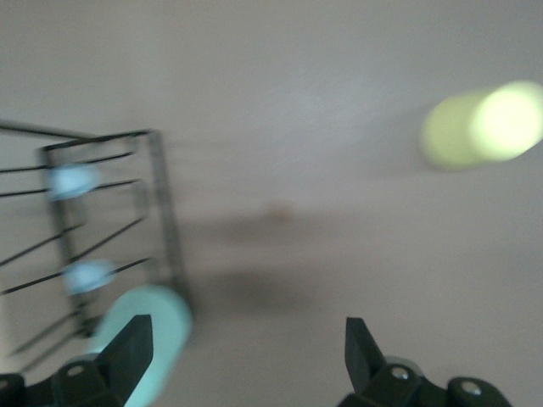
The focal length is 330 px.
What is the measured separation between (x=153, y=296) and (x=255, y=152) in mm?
182

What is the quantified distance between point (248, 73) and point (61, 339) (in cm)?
38.4

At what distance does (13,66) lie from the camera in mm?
359

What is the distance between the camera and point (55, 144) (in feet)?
1.193

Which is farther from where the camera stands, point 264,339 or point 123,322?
point 264,339

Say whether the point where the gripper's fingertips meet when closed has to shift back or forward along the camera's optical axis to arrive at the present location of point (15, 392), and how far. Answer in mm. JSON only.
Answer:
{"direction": "back", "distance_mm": 66}

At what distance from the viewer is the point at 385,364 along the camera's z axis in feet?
0.367

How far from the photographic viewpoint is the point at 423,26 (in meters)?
0.331

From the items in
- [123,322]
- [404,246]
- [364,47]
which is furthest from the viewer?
[404,246]

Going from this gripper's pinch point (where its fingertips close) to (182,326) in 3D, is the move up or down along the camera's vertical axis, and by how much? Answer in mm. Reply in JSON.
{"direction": "down", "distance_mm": 62}

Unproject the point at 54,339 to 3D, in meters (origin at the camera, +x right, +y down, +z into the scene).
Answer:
(-0.266, 0.164, 0.395)

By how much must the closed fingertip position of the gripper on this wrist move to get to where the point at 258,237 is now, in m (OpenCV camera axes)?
(-0.006, -0.023, 0.203)

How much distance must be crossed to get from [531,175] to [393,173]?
14.4cm

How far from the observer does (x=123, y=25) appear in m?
0.348

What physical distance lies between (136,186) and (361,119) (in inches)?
10.13

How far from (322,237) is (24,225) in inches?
13.70

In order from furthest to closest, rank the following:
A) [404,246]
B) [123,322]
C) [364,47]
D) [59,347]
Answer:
[59,347] → [404,246] → [364,47] → [123,322]

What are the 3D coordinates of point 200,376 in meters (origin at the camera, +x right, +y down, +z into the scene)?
(-0.088, 0.206, 0.391)

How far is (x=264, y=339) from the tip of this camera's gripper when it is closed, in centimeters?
23.8

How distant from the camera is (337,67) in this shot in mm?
340

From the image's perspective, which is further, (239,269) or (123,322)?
(239,269)

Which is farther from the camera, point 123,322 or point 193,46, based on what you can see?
point 193,46

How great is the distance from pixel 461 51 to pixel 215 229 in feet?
1.041

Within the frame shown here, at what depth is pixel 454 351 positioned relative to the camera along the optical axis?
36.8 centimetres

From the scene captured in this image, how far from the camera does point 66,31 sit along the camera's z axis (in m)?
0.352

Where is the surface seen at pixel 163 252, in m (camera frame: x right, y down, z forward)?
(-0.126, 0.054, 0.375)

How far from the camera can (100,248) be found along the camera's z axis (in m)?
0.379
